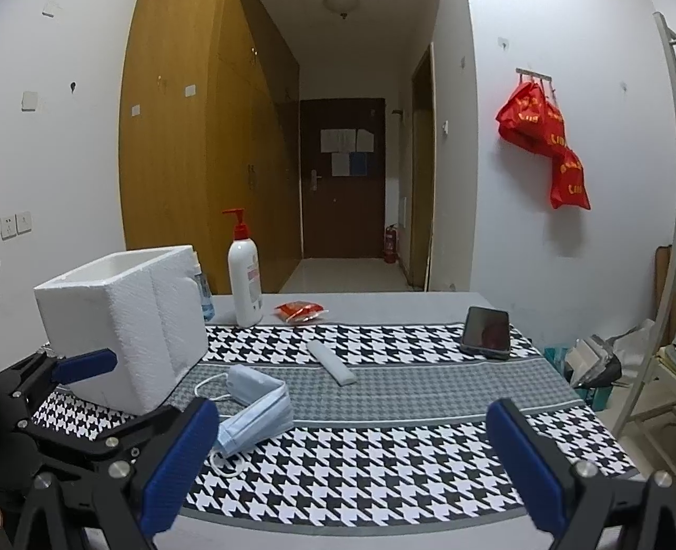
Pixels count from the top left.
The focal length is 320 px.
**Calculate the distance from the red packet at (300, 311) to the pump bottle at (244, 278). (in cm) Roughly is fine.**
The distance is about 11 centimetres.

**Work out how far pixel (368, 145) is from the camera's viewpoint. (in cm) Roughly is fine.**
Close to 377 centimetres.

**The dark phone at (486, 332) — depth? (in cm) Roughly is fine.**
It's 47 centimetres away.

